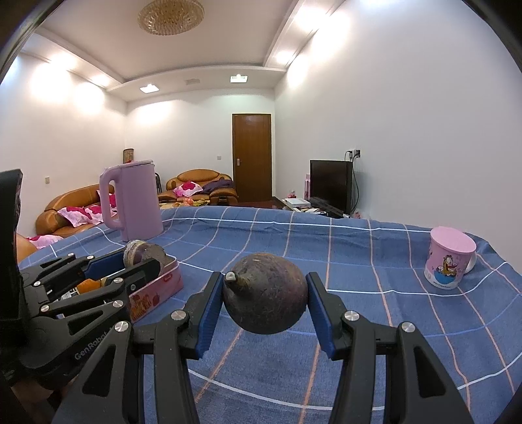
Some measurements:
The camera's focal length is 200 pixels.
Input: How wide is the round dark brown fruit near (265, 290) from the gripper's point of view?
A) 4.4 centimeters
B) 9.2 centimeters
C) 39.9 centimeters
D) 19.2 centimeters
Output: A
Input: camera to the round dark brown fruit near (265, 290) distance pls
A) 4.5 centimeters
B) 9.2 centimeters
C) 18.8 centimeters
D) 38.7 centimeters
Output: B
